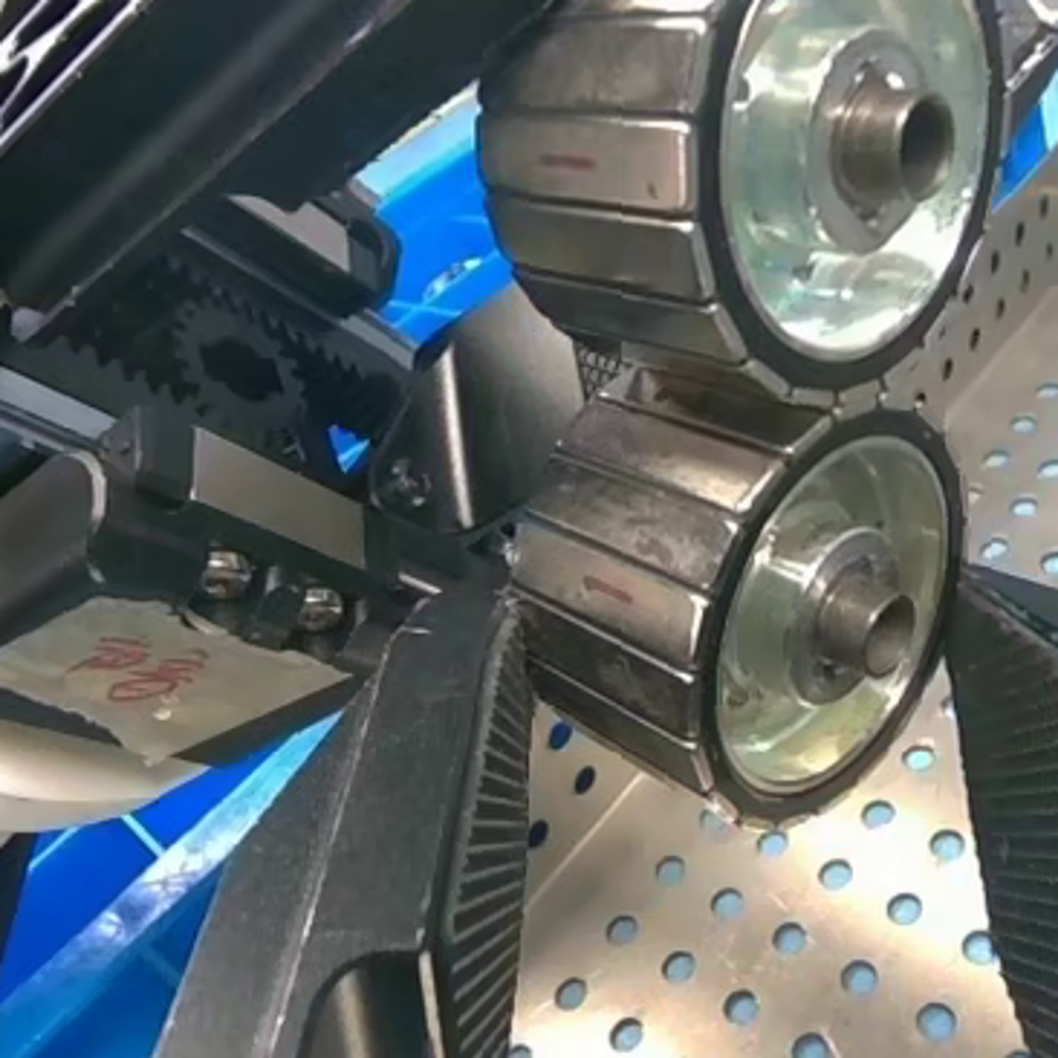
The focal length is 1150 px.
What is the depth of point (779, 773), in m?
0.098
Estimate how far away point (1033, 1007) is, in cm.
8.0
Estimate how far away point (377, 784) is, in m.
0.071
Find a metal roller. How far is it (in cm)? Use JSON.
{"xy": [741, 148], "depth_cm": 7.6}
